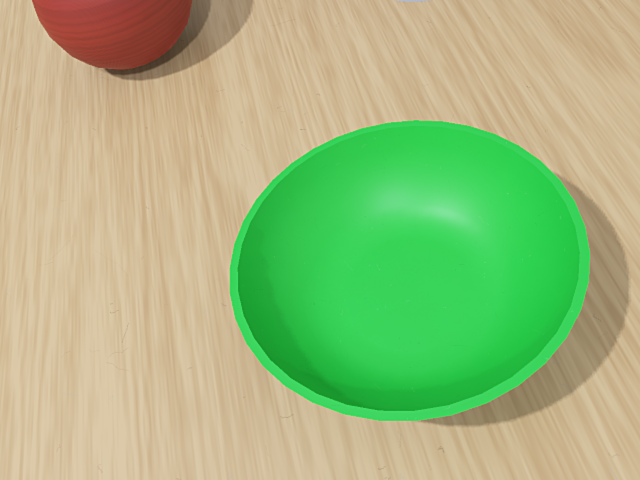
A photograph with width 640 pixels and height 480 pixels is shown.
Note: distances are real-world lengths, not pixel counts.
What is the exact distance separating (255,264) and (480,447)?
9.8 cm

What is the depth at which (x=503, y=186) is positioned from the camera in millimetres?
241

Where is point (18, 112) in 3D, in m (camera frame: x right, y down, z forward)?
(-0.167, -0.071, 0.364)

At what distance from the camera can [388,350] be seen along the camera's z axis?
23.1 centimetres

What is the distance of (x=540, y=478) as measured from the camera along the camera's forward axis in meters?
0.20

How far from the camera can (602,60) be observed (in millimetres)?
296

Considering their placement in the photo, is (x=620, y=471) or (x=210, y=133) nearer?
(x=620, y=471)

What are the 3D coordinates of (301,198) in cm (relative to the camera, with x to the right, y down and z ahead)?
(-0.7, -1.6, 25.5)

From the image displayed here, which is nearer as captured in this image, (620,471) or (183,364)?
(620,471)

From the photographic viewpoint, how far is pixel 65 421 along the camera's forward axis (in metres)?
0.25

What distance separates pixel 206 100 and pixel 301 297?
0.459 feet

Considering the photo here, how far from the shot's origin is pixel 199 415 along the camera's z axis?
0.774ft

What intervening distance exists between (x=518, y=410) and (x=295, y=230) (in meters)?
0.10

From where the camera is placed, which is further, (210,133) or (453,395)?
(210,133)

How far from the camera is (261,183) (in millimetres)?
295

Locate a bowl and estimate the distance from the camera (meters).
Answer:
[409, 270], 0.248 meters

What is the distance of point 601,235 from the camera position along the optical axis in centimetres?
24.4
